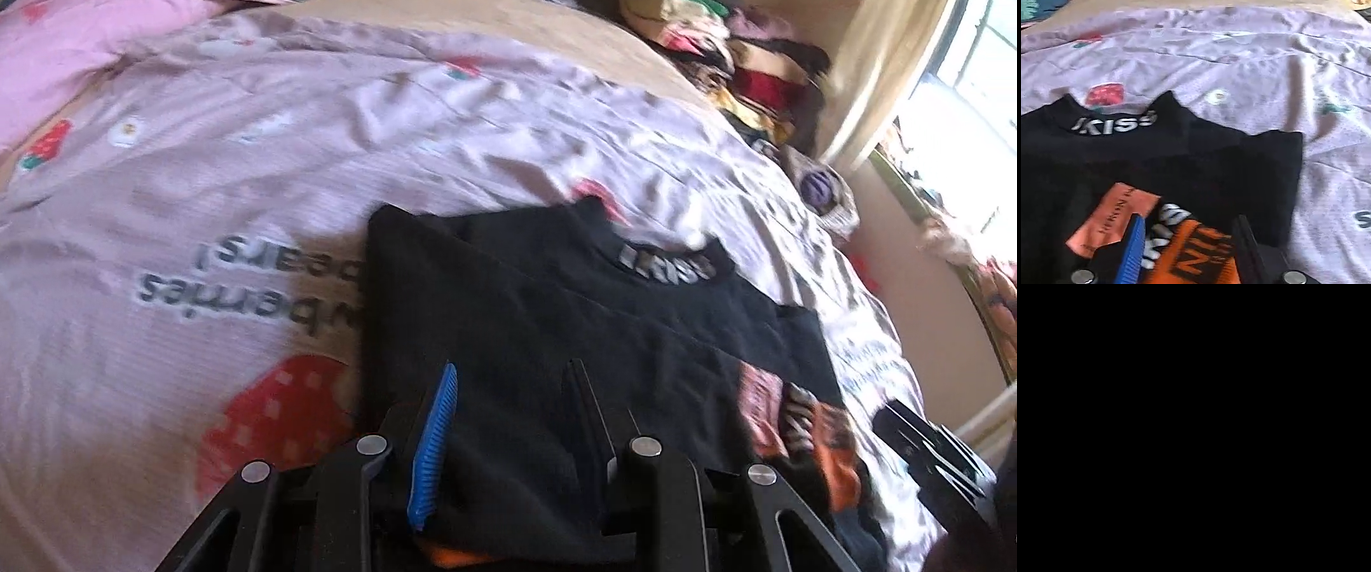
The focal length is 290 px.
Between the surface at (1193,34) and the black shirt @ (1113,177), the lens is nearest to the black shirt @ (1113,177).
Checking the surface at (1091,23) against the surface at (1236,138), the farther from the camera turns out to be the surface at (1091,23).
The surface at (1097,124) is at a depth of 0.289 m.
A string stretched from the surface at (1221,231) to the black shirt @ (1113,177) would measure 0.103 m.
The z-distance from the camera to the surface at (1080,106) is 0.325 m.
The camera depth at the surface at (1347,77) is 0.370 m.
